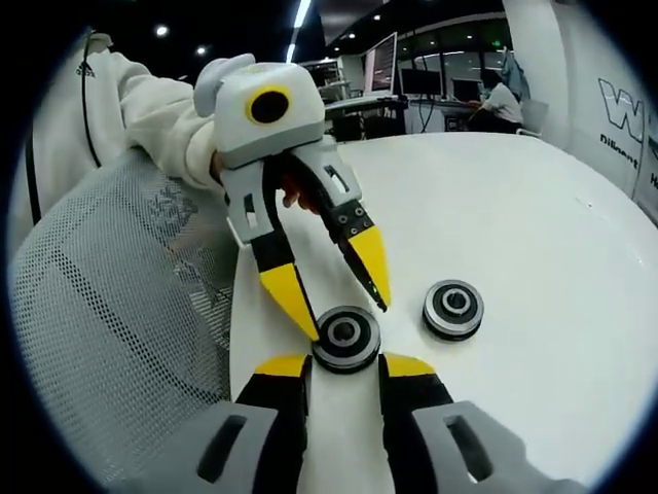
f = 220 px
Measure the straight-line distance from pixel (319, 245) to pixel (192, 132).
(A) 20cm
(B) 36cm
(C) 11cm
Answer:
A
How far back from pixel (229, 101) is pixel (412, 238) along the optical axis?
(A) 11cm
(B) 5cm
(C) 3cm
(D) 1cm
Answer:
A
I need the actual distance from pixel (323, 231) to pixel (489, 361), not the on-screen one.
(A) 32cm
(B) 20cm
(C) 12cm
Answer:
B
